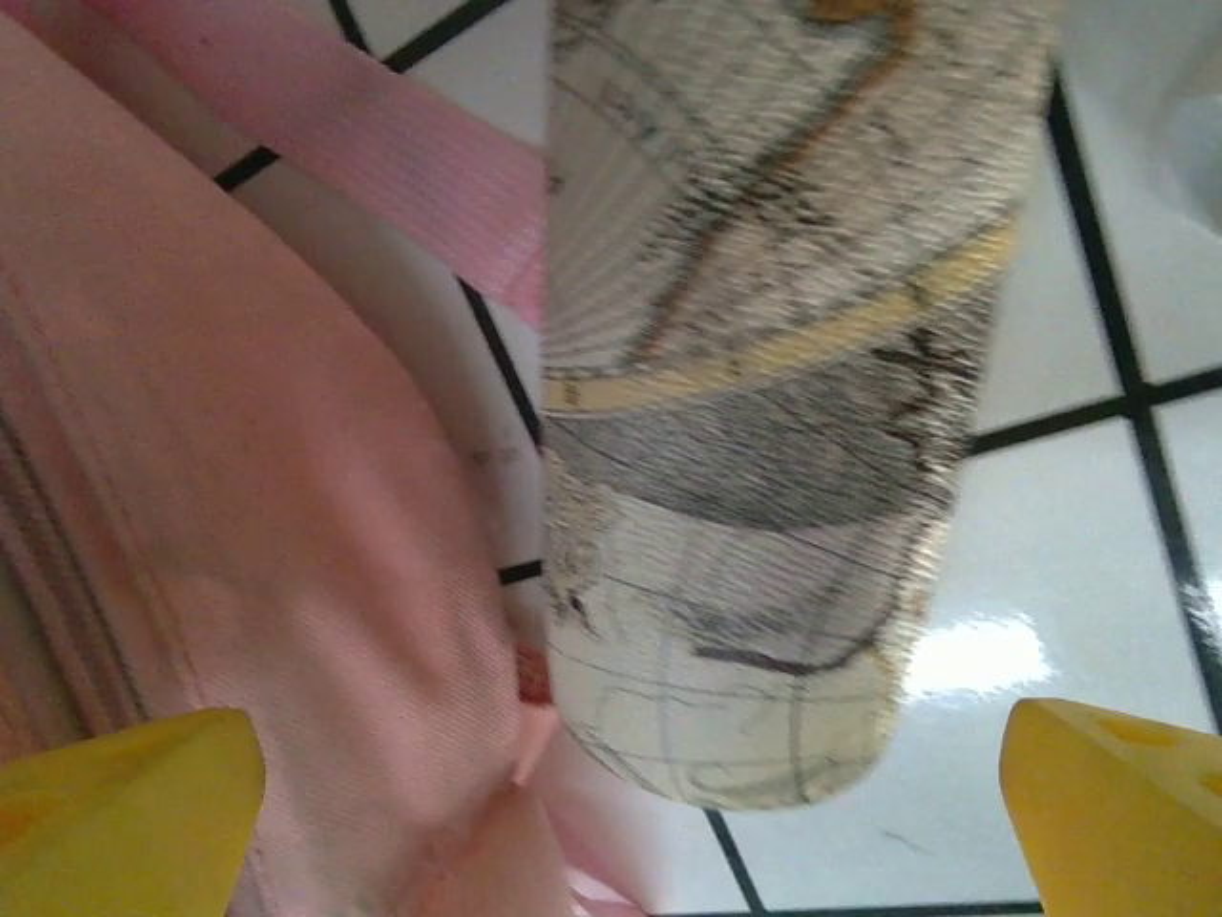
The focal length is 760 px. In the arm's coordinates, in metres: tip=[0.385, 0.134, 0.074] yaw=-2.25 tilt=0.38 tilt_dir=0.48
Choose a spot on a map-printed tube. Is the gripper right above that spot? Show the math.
Map-printed tube: pixel (764, 383)
Where the gripper would land: (683, 637)
Error right in the image ≈ 0.011 m
Error up in the image ≈ 0.041 m
Image right, in the arm's axes = (cos(yaw), sin(yaw)) = (cos(-2.25), sin(-2.25)) = (-0.628, -0.778)
Image up, in the arm's axes = (-sin(yaw), cos(yaw)) = (0.778, -0.628)
Move = error right × image right + error up × image up = 0.011 × (-0.628, -0.778) + 0.041 × (0.778, -0.628) = (0.025, -0.034) m
New position = tip + move = (0.385, 0.134) + (0.025, -0.034) = (0.410, 0.100) m
Length of the move = √(0.025² + (-0.034)²) = 0.042 m
Lined up (within 0.02 m)? 0.042 ≥ 0.02, so no
